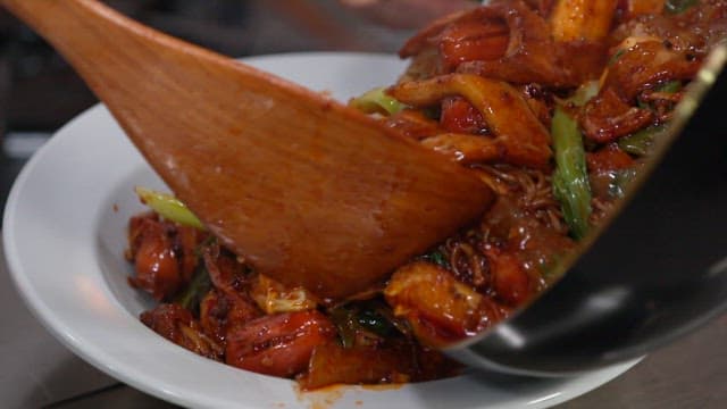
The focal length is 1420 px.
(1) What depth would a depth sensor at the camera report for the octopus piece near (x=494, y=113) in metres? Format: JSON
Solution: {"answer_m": 0.534}
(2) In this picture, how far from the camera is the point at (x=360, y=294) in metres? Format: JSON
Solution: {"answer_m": 0.530}
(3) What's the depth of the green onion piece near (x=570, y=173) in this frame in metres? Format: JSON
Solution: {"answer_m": 0.533}
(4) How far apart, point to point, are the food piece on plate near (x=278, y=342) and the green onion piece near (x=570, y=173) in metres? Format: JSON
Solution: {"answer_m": 0.126}
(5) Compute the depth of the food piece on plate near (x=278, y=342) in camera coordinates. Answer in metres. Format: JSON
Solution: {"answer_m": 0.523}
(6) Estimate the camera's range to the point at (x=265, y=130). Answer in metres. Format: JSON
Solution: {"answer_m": 0.491}
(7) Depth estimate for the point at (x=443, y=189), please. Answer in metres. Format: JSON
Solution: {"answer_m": 0.506}
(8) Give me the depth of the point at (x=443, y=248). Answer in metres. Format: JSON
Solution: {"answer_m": 0.525}
